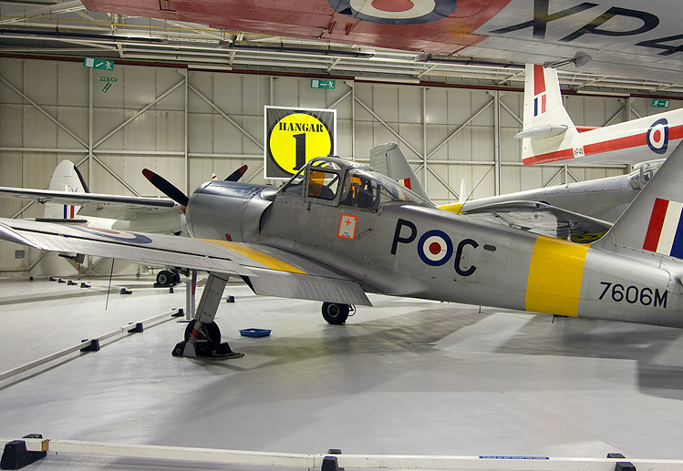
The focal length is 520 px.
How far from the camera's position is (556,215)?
914 cm

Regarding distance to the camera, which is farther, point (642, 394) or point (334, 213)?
point (334, 213)

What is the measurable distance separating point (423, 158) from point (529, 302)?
66.6 ft

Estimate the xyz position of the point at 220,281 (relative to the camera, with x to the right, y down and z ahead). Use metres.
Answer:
(-1.29, 0.50, 5.63)

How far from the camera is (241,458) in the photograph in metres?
2.81

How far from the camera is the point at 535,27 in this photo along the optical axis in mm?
5052

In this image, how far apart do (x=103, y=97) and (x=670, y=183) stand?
2319 centimetres

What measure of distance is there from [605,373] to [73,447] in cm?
467

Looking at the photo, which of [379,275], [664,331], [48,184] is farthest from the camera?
[48,184]

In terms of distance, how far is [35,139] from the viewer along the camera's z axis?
2245 centimetres

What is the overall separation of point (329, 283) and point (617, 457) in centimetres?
359

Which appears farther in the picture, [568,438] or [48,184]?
[48,184]

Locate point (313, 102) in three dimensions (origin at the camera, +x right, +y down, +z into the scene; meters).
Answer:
(-1.30, -6.25, 24.29)

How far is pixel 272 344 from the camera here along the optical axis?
22.0 feet

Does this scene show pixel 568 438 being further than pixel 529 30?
No

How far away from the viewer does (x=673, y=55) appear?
5.48m

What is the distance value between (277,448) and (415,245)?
334cm

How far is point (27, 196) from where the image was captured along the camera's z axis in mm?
10090

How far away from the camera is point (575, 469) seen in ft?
8.63

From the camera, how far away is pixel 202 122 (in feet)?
77.1

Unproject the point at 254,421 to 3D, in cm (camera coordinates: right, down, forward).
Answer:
(-61, 133, 376)

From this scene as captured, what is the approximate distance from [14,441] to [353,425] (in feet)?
6.65

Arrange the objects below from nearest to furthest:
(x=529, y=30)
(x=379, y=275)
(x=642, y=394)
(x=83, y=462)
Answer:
1. (x=83, y=462)
2. (x=642, y=394)
3. (x=529, y=30)
4. (x=379, y=275)
